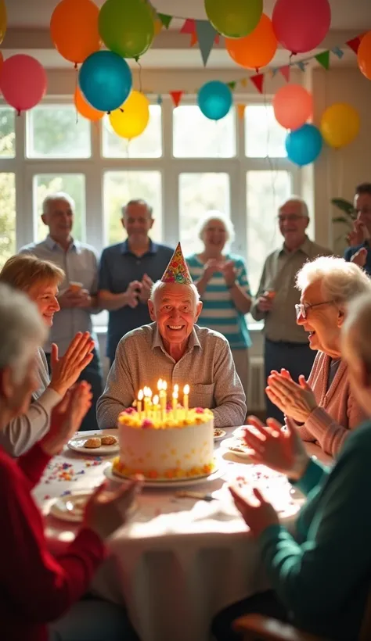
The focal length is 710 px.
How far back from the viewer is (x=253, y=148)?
6109 millimetres

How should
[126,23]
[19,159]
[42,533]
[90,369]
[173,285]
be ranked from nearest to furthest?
1. [42,533]
2. [173,285]
3. [126,23]
4. [90,369]
5. [19,159]

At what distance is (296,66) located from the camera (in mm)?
5910

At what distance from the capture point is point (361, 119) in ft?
18.8

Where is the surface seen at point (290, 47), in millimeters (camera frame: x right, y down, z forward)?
(595, -1546, 4016)

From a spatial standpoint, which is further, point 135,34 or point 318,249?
point 318,249

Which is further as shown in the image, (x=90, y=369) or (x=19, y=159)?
(x=19, y=159)

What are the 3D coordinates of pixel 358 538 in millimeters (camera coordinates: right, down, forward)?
(336, 426, 1383)

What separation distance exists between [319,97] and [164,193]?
148cm

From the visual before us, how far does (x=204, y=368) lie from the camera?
2891 mm

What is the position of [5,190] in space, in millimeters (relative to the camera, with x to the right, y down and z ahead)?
(-1506, -1093, 5957)

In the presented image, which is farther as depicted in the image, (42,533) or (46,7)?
(46,7)

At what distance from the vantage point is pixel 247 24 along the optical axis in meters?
3.72

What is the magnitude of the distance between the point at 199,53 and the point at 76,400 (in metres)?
4.18

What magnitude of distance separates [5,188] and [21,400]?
15.6ft

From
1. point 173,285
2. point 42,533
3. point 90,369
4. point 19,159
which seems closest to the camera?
point 42,533

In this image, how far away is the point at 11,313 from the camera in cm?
150

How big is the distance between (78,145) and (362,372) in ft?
16.2

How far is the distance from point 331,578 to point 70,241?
3751 mm

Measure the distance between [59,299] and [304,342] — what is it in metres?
1.62

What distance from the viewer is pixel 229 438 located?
2.52m

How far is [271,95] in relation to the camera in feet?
19.6

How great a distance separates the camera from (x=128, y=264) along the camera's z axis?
4805mm
